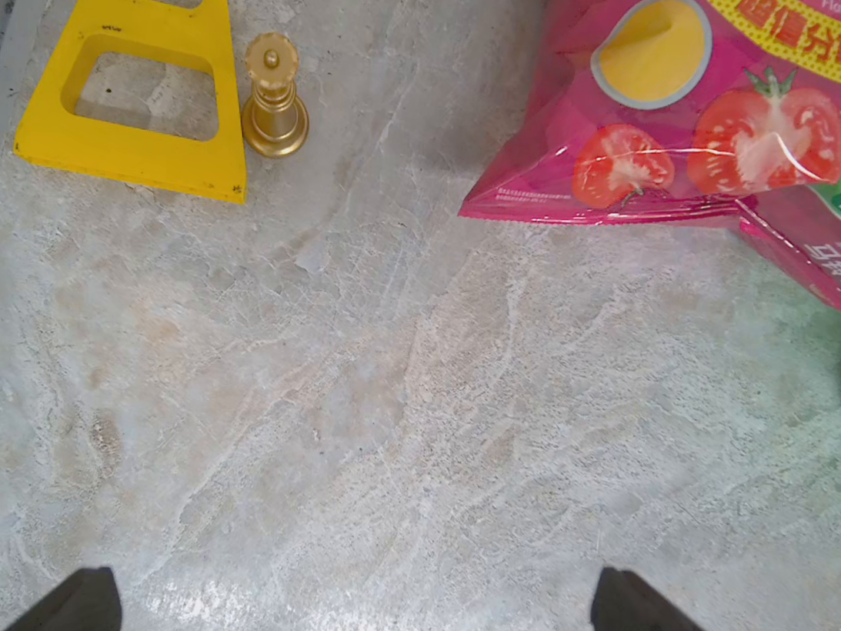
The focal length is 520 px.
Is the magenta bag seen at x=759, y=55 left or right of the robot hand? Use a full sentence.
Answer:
With respect to the fingers, the magenta bag seen at x=759, y=55 is located on the right.
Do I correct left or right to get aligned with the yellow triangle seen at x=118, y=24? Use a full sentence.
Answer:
Horizontally, the yellow triangle seen at x=118, y=24 is offset from the gripper to the left.
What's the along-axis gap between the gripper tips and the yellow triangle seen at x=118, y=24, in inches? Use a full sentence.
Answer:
Along the tool axis, the yellow triangle seen at x=118, y=24 sits beyond the tool tip by 7.4 inches.
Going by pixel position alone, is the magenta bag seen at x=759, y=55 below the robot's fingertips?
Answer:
No.
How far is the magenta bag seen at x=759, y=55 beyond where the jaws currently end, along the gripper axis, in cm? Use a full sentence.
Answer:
The axial distance from the jaws to the magenta bag seen at x=759, y=55 is 13.8 centimetres.
